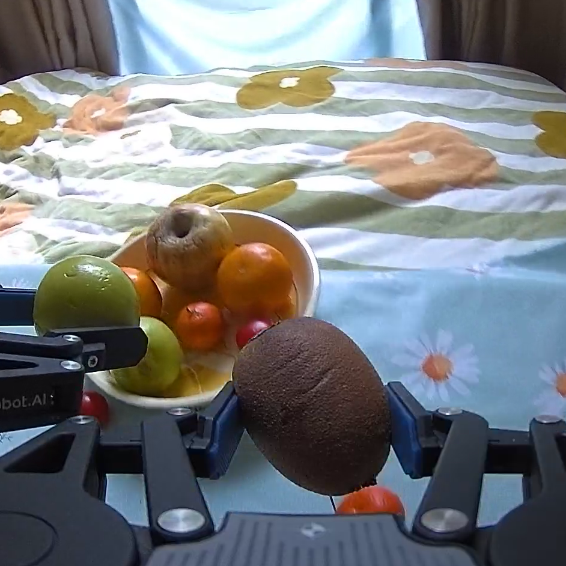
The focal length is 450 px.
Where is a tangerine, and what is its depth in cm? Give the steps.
Location: (253, 277)
Edge pixels: (218, 285), (291, 270)
Size in pixels = sqrt((291 - 218)^2 + (285 - 270)^2) = 75 px
True size: about 5.6 cm
Distance from the camera = focal length * true size / size in pixels = 450 * 5.6 / 75 = 33.6 cm
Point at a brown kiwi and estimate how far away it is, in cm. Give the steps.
Location: (313, 404)
Edge pixels: (248, 432), (381, 382)
Size in pixels = sqrt((381 - 248)^2 + (432 - 382)^2) = 142 px
True size: about 4.1 cm
Distance from the camera = focal length * true size / size in pixels = 450 * 4.1 / 142 = 13.0 cm
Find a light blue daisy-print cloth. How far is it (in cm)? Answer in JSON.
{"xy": [554, 328], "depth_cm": 31.3}
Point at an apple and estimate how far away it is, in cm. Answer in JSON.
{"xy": [157, 369], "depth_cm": 28.4}
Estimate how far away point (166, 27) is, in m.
1.41
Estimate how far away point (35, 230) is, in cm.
82.0
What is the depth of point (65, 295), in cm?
18.2
